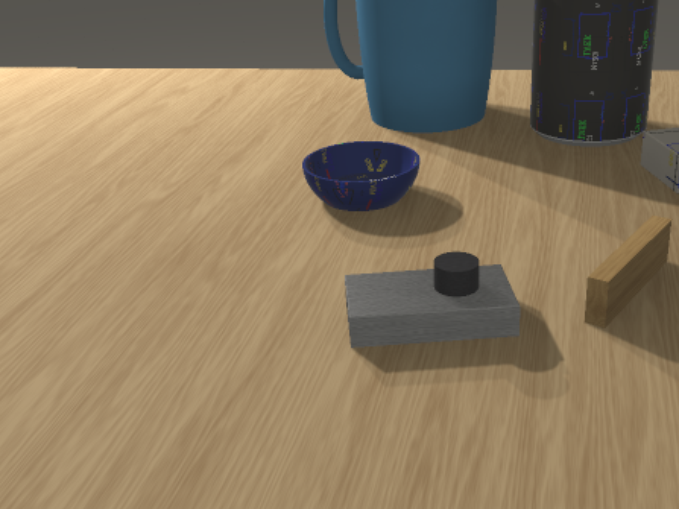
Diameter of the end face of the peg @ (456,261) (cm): 1.9 cm
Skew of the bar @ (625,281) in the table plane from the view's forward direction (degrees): 39°
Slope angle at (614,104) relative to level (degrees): 90°
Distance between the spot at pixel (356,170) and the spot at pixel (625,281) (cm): 20.2 cm
